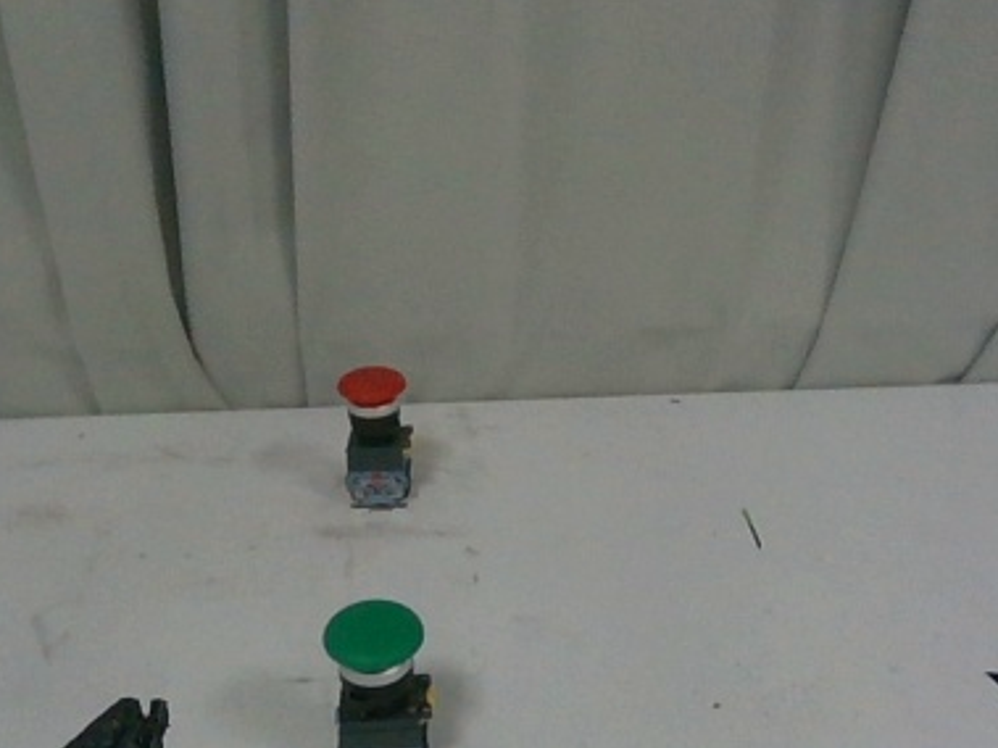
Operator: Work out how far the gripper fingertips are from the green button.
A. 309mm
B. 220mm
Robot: A.
